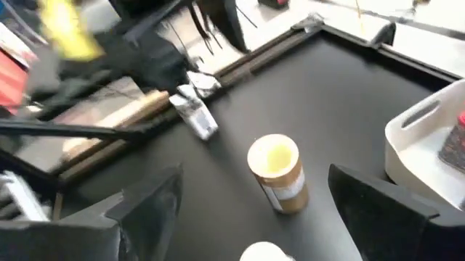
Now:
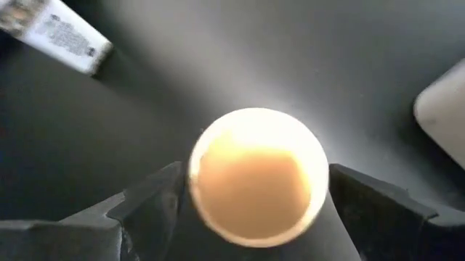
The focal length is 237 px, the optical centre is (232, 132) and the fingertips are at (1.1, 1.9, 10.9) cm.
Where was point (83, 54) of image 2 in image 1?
[205, 129]
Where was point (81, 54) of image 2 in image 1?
[204, 128]
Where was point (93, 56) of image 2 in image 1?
[208, 131]
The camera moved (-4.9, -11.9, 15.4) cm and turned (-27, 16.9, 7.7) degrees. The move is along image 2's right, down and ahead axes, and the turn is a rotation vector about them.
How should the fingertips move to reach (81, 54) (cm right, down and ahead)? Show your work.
Same point in image 1: (204, 128)
Lens distortion: too large to triangulate
Depth ≈ 23.3 cm
Right of the camera ≈ -15.0 cm
Down from the camera ≈ -7.8 cm
From the fingertips = (right, down, depth) − fingertips = (-15.0, -7.8, 23.3) − (1.1, 1.9, 10.9) = (-16.1, -9.7, 12.4) cm
Between the fingers? no
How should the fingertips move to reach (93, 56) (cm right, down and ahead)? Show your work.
Same point in image 1: (208, 131)
Lens distortion: small
With the camera's turn undone = (208, 131) rotated by (27, -16.9, -7.7) degrees = (115, 14)
Parallax in y = 14 − 56 = -42 px
Pixels from centre = 14 − 132 = -118 px
Depth = (focal length × move down − pixels from centre × move ahead) / parallax = (237 × (-11.9) − (-118) × 15.4) / (-42) = (-2820.3 − (-1817.2)) / (-42) = -1003.1 / (-42) = 23.9 cm
Right of the camera = (x − centre x) × depth / focal length = (93 − 232) × 23.9 / 237 = -14.0 cm
Down from the camera = (y − centre y) × depth / focal length = (56 − 132) × 23.9 / 237 = -7.7 cm
From the fingertips = (right, down, depth) − fingertips = (-14.0, -7.7, 23.9) − (1.1, 1.9, 10.9) = (-15.1, -9.6, 13.0) cm
Between the fingers? no
